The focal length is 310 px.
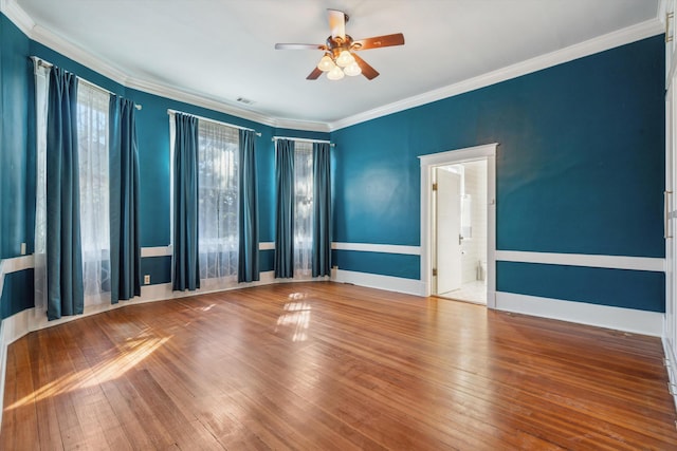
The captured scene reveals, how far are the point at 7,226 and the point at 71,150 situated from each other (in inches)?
39.2

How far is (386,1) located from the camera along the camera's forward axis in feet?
9.19

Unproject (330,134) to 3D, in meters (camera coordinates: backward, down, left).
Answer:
(-6.52, -1.89, 0.16)

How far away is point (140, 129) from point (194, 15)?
83.3 inches

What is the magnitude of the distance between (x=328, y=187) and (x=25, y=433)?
17.0 feet

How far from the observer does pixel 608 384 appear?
86.7 inches

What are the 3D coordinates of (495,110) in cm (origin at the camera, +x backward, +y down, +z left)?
(-422, -155, -212)

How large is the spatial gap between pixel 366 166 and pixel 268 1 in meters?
3.38

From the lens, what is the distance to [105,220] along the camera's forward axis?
155 inches

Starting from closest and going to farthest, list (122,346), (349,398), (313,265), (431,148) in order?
(349,398) < (122,346) < (431,148) < (313,265)

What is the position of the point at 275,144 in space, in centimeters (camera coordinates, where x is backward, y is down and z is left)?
(-607, -158, 122)

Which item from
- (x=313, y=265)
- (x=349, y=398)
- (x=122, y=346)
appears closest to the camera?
(x=349, y=398)

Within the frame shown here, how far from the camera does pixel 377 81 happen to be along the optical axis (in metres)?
4.44

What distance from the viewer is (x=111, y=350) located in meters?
2.82

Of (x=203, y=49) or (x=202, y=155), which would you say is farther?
(x=202, y=155)

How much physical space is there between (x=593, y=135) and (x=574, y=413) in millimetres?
3022

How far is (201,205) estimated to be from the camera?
498 centimetres

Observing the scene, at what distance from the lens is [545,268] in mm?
3793

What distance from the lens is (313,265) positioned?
6.19 metres

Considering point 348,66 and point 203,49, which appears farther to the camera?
point 203,49

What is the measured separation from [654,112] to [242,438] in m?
4.56

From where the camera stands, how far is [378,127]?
18.5ft
